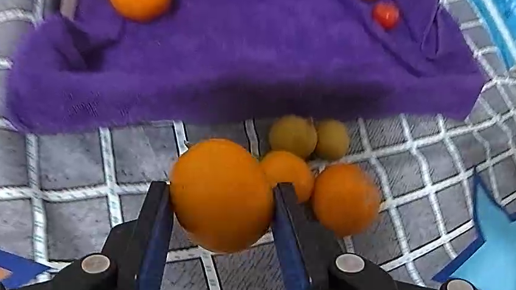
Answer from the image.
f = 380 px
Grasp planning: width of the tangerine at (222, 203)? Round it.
0.03 meters
